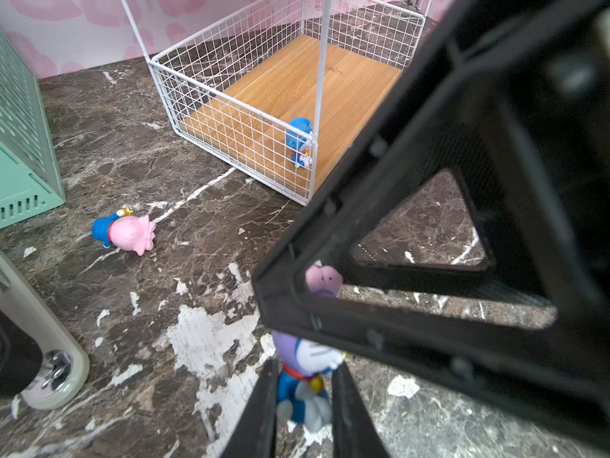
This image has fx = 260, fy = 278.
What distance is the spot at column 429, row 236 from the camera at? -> 10.4 inches
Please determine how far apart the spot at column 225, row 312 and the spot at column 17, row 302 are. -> 6.2 inches
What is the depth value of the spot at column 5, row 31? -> 13.5 inches
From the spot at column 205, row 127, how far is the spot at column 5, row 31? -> 12.3 inches
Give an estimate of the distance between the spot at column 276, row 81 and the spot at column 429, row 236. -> 11.5 inches
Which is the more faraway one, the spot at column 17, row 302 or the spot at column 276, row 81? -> The spot at column 276, row 81
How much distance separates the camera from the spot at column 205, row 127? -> 12.3 inches
